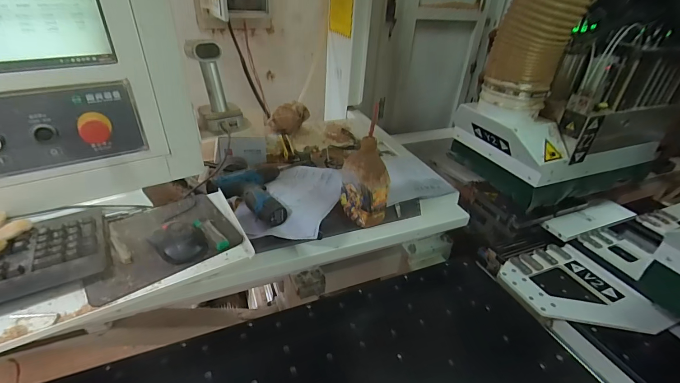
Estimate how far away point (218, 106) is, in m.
0.669
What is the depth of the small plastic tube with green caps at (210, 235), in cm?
57.1
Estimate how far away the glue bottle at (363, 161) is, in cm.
74.1
